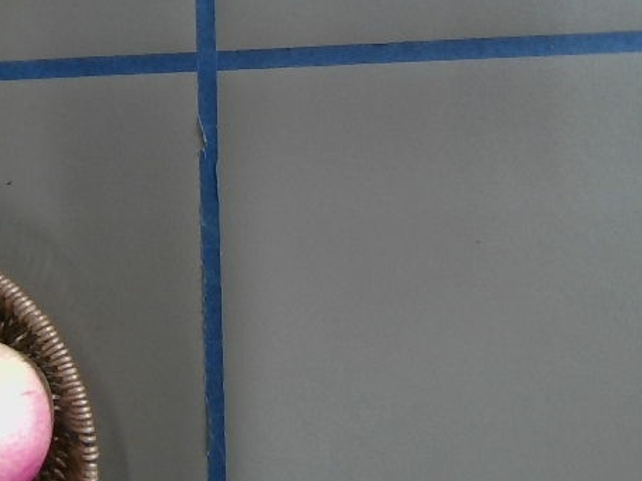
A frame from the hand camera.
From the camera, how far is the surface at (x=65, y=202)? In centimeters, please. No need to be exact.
34 cm

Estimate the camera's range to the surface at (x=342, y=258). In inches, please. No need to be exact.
13 in

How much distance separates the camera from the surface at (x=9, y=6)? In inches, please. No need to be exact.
13 in

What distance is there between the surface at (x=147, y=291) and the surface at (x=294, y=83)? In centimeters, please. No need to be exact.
13 cm

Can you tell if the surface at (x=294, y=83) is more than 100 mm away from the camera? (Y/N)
Y

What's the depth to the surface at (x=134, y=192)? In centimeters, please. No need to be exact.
34 cm

